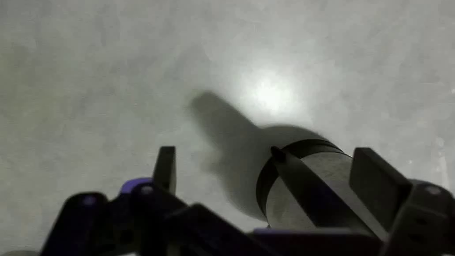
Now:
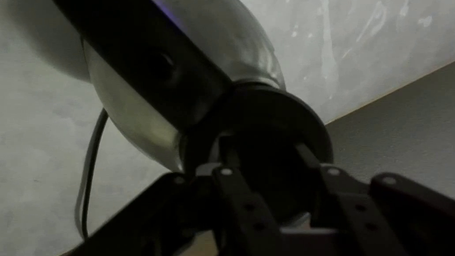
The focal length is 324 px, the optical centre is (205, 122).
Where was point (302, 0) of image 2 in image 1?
[423, 162]
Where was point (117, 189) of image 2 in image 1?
out of view
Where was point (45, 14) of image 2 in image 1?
[237, 174]
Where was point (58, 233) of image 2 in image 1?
out of view
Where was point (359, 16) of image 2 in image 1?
out of view
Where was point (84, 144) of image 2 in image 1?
out of view
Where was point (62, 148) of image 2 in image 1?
out of view
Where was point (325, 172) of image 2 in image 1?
on the gripper
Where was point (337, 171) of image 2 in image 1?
on the gripper
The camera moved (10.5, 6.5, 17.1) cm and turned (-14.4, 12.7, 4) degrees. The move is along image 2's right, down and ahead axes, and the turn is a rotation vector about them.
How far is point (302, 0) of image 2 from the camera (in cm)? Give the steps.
Same point in image 1: (423, 162)
Lens distortion: small
With the camera's turn undone = (423, 162) rotated by (14.4, -12.7, -4) degrees = (331, 69)
Disparity in y = 69 - 0 = 69 px
Pixels from centre = 69 - 122 = -53 px
Depth = (focal length * move down - pixels from centre * move ahead) / disparity = (324 * 6.5 - (-53) * 17.1) / 69 = (2106 - (-906.3)) / 69 = 3012.3 / 69 = 43.7 cm
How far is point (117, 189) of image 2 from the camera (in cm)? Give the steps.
Same point in image 1: out of view, so can't triangulate
Estimated depth ≈ 50.5 cm
